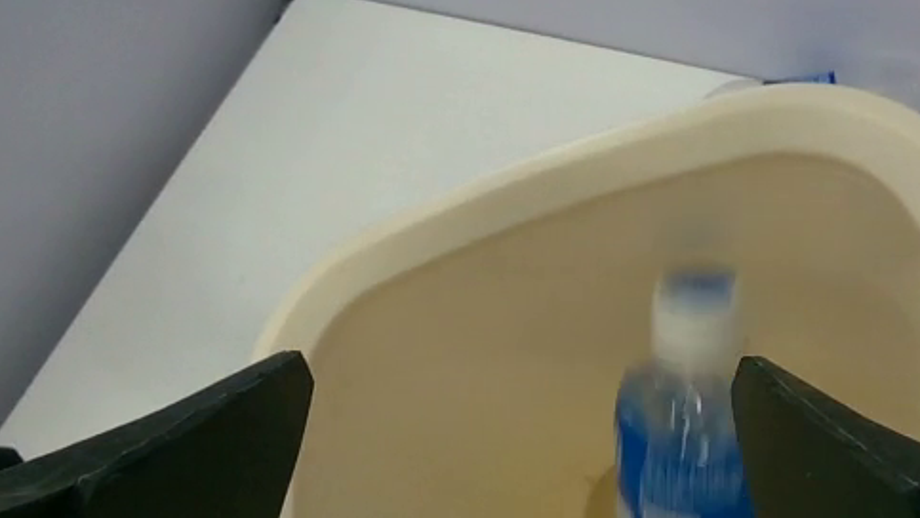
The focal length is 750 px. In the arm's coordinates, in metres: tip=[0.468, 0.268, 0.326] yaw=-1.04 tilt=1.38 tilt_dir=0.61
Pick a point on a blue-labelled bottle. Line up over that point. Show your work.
Blue-labelled bottle: at (692, 456)
Spot straight below the gripper: (670, 505)
Offset right in the image ≈ 0.010 m
Offset up in the image ≈ 0.015 m
Image right, in the arm's axes = (cos(yaw), sin(yaw)) = (cos(-1.04), sin(-1.04)) = (0.506, -0.862)
Image up, in the arm's axes = (-sin(yaw), cos(yaw)) = (0.862, 0.506)
Move = offset right × image right + offset up × image up = 0.010 × (0.506, -0.862) + 0.015 × (0.862, 0.506) = (0.018, -0.001) m
Goal = tip + move = (0.468, 0.268) + (0.018, -0.001) = (0.486, 0.267) m
Distance to move = √(0.018² + (-0.001)²) = 0.018 m
Already lined up (within 0.02 m)? 0.018 < 0.02, so yes
